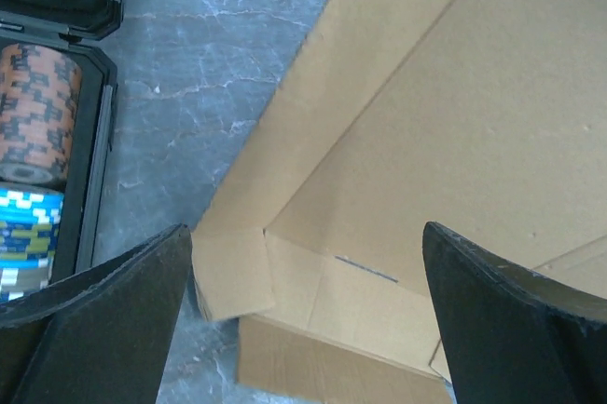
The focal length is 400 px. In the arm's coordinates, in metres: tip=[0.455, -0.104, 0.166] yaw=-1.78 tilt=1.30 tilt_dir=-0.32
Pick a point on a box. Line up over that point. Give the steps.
Box: at (480, 110)
Spot straight below the gripper: (223, 285)
Gap right in the picture ≈ 0.089 m
Gap up in the picture ≈ 0.068 m
Picture right, in the arm's axes = (cos(yaw), sin(yaw)) = (cos(-1.78), sin(-1.78)) = (-0.208, -0.978)
Picture up, in the arm's axes = (-sin(yaw), cos(yaw)) = (0.978, -0.208)
Move = gap right × picture right + gap up × picture up = 0.089 × (-0.208, -0.978) + 0.068 × (0.978, -0.208) = (0.048, -0.101) m
Goal = tip + move = (0.455, -0.104) + (0.048, -0.101) = (0.503, -0.205) m
Distance to move = √(0.048² + (-0.101)²) = 0.112 m
Lined up before the move (within 0.02 m)? 0.112 ≥ 0.02, so no
